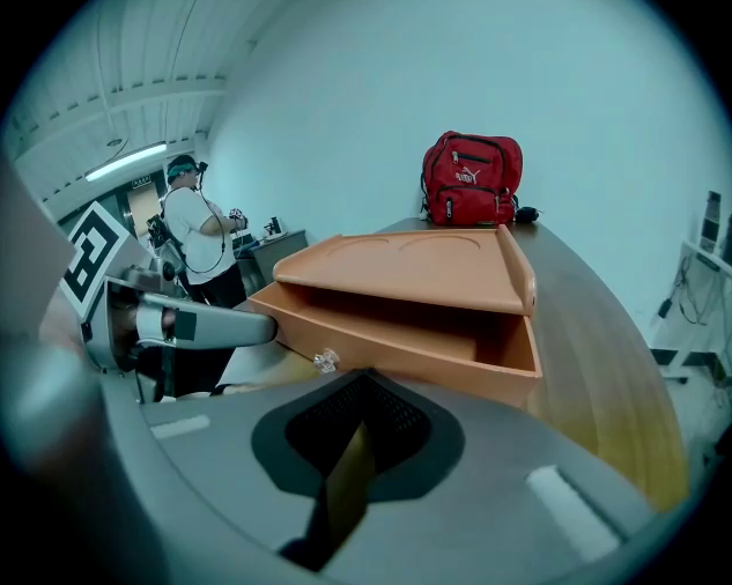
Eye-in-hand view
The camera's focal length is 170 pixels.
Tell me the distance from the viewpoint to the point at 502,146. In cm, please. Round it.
around 36 cm
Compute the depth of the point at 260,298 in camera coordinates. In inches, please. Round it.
around 7 in
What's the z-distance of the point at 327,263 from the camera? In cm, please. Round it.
around 18 cm
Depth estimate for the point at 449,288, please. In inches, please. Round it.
around 4 in
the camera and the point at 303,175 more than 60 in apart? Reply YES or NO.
NO
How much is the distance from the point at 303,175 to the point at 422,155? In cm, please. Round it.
around 83 cm
